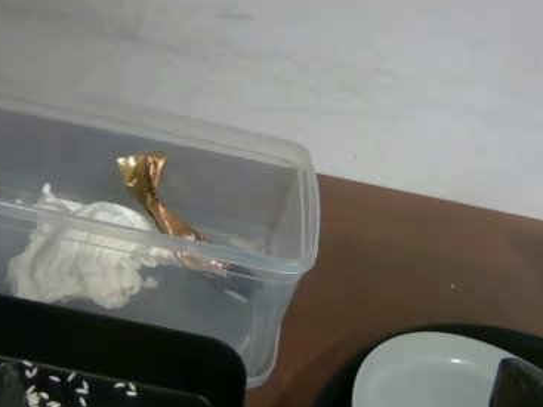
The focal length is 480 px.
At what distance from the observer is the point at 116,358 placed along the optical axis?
28.2 cm

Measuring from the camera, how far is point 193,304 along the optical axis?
0.295m

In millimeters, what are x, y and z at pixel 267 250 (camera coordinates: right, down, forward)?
(-4, 43, 437)

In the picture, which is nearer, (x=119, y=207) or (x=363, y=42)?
(x=119, y=207)

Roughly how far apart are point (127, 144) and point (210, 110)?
0.651 feet

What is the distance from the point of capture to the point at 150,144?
0.427 m

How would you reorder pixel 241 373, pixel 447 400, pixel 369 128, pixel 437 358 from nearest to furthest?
pixel 241 373 → pixel 447 400 → pixel 437 358 → pixel 369 128

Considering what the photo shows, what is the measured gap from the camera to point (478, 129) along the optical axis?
62.0cm

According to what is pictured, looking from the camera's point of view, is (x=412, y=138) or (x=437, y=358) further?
(x=412, y=138)

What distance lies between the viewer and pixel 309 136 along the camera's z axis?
0.625 meters

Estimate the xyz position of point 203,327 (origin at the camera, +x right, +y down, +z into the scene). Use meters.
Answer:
(-0.044, 0.080, 0.307)

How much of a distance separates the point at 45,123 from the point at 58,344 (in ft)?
0.725

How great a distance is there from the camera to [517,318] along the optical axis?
452mm

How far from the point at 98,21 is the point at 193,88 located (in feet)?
0.427

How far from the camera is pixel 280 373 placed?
0.329 m

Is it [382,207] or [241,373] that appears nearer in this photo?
[241,373]

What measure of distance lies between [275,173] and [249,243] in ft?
0.235

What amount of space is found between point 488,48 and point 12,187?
0.539 metres

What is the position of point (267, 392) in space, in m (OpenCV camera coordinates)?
(-0.003, 0.124, 0.310)

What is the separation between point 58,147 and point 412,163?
0.434 meters

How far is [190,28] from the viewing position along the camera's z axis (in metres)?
0.562

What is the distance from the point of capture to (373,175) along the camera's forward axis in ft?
2.138

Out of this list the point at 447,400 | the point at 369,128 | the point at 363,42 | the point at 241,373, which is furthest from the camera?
the point at 369,128
